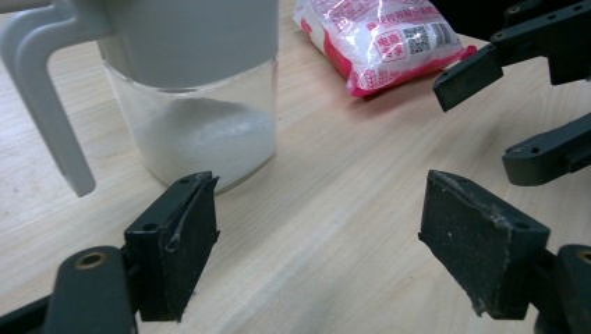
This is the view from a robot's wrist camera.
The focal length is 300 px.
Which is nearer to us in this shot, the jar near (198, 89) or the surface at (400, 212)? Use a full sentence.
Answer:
Comparing the jar near (198, 89) with the surface at (400, 212), the nearer to the camera is the jar near (198, 89).
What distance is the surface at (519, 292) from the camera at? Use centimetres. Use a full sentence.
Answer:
As far as I can tell, the surface at (519, 292) is 6.5 cm from the camera.
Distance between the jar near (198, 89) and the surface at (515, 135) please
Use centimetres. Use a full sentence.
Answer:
The real-world distance between the jar near (198, 89) and the surface at (515, 135) is approximately 23.9 cm.
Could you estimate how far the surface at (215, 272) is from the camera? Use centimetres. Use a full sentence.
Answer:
The surface at (215, 272) has a depth from the camera of 13.3 cm.
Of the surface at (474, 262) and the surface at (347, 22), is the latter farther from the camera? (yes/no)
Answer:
yes
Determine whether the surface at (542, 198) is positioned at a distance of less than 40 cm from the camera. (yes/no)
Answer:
yes
